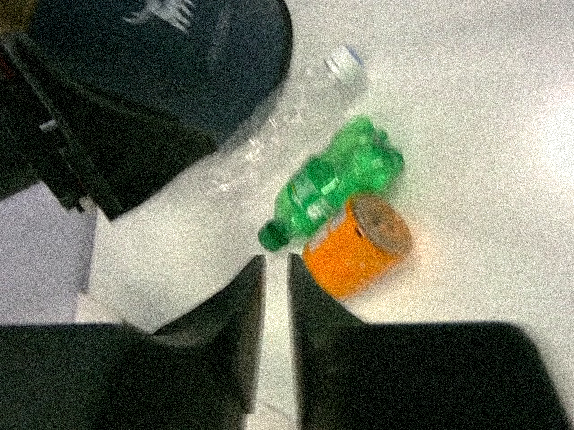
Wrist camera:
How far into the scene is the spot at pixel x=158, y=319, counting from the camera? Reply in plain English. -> Estimated at 0.534 m.
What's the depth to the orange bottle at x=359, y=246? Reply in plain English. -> Somewhere near 0.255 m.
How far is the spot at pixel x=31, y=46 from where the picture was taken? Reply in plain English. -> Somewhere near 0.166 m.
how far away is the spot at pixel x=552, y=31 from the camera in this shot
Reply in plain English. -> Around 0.251 m.
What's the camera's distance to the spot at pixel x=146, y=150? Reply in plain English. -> 0.213 m.
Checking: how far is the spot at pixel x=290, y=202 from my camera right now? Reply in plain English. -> It's 0.316 m away.
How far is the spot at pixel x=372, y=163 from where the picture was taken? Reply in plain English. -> The spot at pixel x=372, y=163 sits about 0.281 m away.
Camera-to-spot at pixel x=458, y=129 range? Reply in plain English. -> About 0.286 m.
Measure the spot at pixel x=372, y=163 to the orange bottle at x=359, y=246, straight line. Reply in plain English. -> My estimate is 0.071 m.
